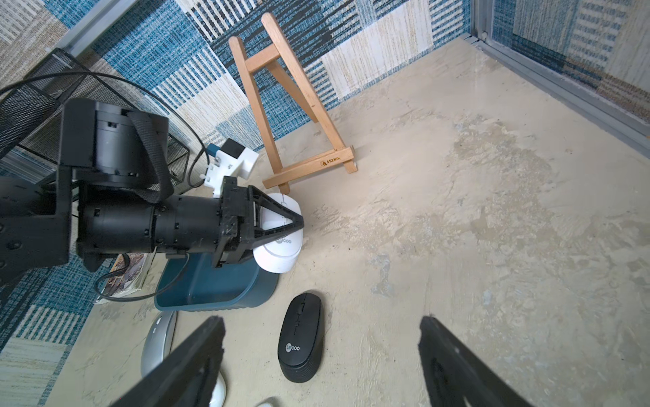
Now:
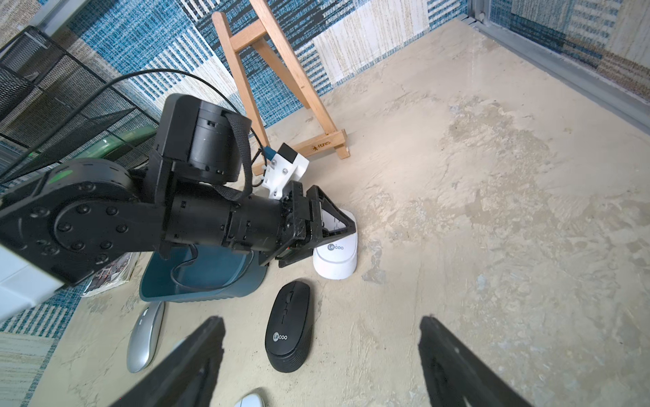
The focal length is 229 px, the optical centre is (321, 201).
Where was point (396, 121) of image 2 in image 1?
[403, 137]
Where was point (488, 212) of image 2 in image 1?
[492, 229]
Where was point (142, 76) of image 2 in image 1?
[158, 92]
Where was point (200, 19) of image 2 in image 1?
[215, 40]
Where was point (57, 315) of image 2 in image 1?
[70, 322]
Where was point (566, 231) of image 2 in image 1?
[568, 249]
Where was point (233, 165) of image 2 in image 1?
moved
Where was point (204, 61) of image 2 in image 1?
[217, 78]
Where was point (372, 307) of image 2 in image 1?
[381, 320]
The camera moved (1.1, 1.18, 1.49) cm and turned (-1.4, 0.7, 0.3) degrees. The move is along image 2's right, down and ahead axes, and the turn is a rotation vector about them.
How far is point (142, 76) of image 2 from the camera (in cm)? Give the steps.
Match in image 1: (158, 92)
Lens distortion: small, but non-square pixels can throw off triangulation
Depth ≈ 54.7 cm
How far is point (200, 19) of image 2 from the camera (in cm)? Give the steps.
Match in image 1: (215, 40)
Lens distortion: small, but non-square pixels can throw off triangulation
Depth ≈ 48.5 cm
